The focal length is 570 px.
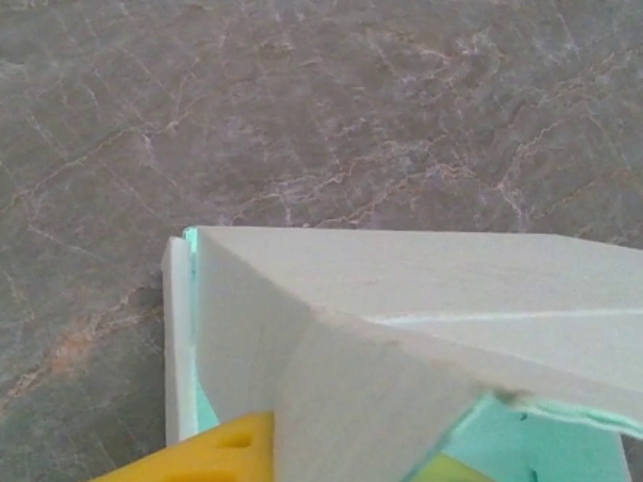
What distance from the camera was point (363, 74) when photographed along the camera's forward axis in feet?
0.887

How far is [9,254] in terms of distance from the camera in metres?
0.185

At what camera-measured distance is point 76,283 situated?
0.627ft

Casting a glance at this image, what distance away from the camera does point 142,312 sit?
0.198 meters

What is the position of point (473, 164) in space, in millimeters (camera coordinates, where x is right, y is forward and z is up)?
(73, 282, 37)

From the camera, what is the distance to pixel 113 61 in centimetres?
22.0

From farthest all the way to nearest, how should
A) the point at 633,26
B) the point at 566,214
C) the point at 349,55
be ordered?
the point at 633,26
the point at 566,214
the point at 349,55

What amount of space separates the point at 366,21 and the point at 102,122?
5.60 inches

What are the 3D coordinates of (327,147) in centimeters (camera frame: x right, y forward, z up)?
(0.2, 25.0, 4.1)

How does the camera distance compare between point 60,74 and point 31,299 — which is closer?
point 31,299

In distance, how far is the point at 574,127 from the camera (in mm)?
320

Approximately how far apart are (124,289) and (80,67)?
0.090 meters

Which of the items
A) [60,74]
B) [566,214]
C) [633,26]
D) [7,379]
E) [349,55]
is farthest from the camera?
[633,26]

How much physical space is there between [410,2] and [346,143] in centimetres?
9.8

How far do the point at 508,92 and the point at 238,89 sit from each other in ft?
0.495

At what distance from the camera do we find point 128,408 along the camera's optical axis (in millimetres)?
188

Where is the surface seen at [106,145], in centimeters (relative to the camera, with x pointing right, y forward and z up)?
(-8.1, 20.9, 3.6)

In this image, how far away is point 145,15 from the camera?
0.231 metres

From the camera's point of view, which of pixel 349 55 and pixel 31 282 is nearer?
pixel 31 282

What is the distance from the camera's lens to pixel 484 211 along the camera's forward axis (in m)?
0.276

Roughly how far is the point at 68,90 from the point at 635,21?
1.150 ft

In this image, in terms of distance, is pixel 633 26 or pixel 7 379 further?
pixel 633 26
